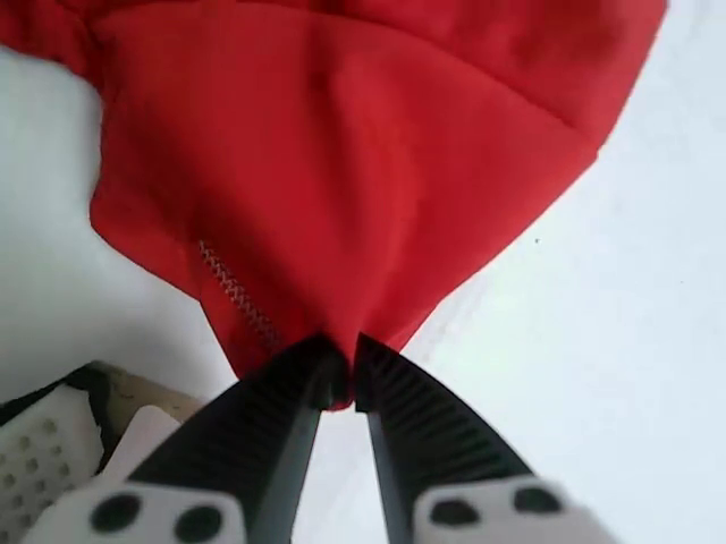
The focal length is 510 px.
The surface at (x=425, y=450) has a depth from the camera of 9.1 cm.
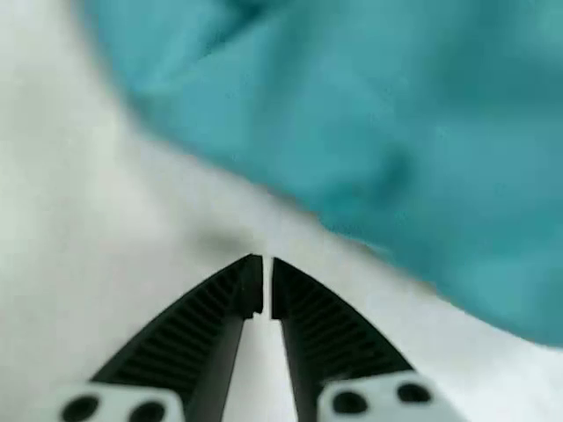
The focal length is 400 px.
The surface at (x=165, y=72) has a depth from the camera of 15.3 cm.
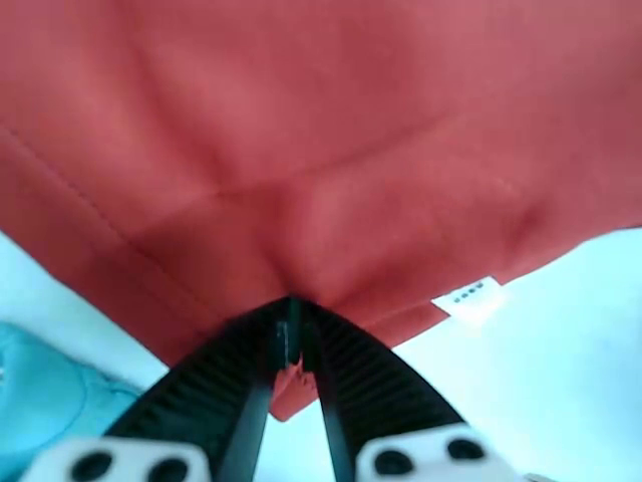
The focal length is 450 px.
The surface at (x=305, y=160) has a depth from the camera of 10.1 cm.
